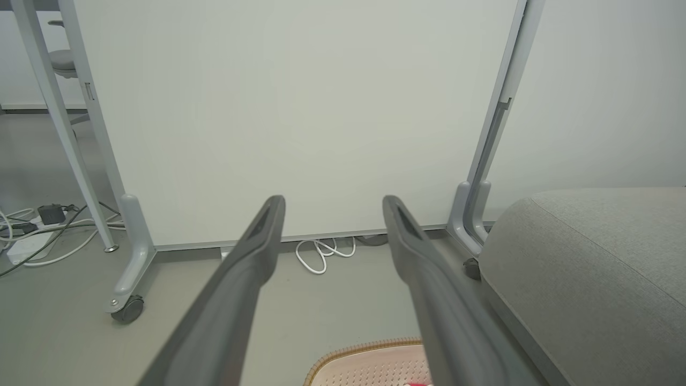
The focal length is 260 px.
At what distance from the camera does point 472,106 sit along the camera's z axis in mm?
723

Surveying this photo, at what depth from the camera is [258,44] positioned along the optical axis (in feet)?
1.83

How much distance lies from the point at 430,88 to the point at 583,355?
0.61 metres

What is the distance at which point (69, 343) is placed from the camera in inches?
20.99

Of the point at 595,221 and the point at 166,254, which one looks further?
the point at 166,254

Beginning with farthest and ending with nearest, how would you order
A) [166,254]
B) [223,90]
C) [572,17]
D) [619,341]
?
[166,254]
[572,17]
[223,90]
[619,341]

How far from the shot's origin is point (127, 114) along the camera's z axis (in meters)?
0.56

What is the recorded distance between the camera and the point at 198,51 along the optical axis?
0.54m

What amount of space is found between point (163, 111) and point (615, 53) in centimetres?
121.0

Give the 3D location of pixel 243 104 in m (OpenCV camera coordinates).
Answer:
(-0.232, -0.185, 0.604)

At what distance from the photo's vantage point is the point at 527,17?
0.64 m

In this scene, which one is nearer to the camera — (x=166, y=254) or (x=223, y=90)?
(x=223, y=90)

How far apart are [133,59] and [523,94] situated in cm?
96.7

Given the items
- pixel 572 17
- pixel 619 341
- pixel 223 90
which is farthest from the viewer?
pixel 572 17

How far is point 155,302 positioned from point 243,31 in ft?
2.25

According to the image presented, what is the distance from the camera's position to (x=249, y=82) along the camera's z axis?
1.924 ft

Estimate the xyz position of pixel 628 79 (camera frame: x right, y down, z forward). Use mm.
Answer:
(873, -322, 756)

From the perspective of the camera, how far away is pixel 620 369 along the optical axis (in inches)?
13.43

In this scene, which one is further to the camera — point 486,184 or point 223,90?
point 486,184

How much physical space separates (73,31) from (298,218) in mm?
638

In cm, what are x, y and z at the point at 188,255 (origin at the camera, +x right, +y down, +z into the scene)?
(-48.1, 22.3, 80.2)

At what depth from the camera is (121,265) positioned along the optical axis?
75.1 cm

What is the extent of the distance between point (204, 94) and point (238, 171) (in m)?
0.20
